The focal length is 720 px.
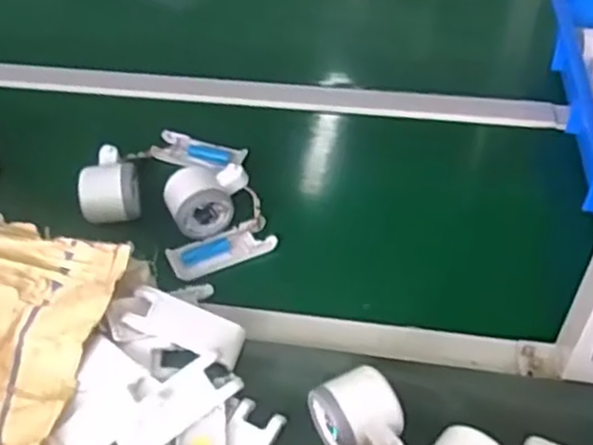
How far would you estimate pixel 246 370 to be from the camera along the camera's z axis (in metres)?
0.623

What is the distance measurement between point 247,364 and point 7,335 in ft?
0.653

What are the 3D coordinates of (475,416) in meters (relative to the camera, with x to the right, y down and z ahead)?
(0.140, 0.154, 0.582)

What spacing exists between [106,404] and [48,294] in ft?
0.320

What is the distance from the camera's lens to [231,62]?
1.357 meters

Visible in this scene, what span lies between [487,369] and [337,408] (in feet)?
0.498

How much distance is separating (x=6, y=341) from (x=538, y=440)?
0.408m

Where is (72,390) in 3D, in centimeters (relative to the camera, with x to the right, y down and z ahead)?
(-18.4, 13.6, 58.2)

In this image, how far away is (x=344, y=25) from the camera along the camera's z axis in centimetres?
129.9

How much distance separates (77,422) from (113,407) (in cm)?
2.9

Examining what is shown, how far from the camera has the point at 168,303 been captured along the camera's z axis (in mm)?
619

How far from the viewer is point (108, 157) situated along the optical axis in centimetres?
76.3

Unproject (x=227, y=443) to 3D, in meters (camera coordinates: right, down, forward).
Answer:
(-0.054, 0.170, 0.557)

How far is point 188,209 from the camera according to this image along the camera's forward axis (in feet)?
2.320

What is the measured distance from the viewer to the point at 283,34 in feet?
4.373

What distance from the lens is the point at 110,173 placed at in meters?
0.739

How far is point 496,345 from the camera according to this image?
0.635m

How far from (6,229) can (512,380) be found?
0.438m
